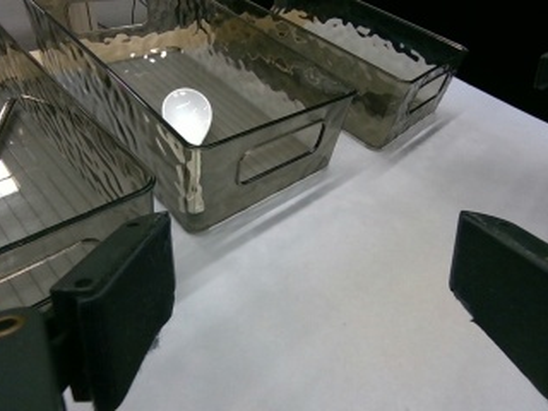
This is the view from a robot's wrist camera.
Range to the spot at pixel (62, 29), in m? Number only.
0.278
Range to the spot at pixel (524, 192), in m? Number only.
0.366
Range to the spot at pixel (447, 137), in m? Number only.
0.417
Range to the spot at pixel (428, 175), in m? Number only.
0.358
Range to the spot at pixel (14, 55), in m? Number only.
0.265
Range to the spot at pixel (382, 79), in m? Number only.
0.329
